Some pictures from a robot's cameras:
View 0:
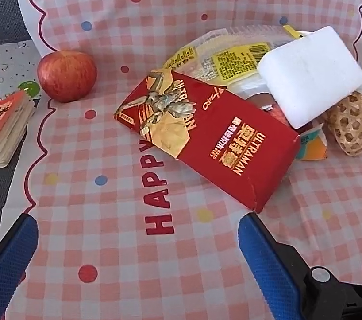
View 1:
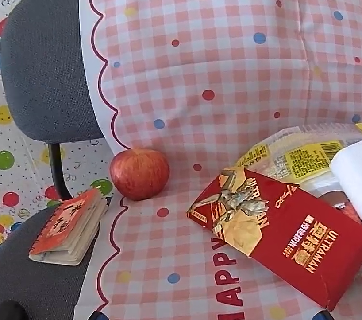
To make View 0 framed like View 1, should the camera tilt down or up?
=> up
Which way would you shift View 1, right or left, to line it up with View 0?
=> left
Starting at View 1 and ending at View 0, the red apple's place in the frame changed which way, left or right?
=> left
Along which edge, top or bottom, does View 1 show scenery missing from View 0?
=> top
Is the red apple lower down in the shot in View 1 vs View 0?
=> yes
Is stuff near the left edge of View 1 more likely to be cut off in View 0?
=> yes
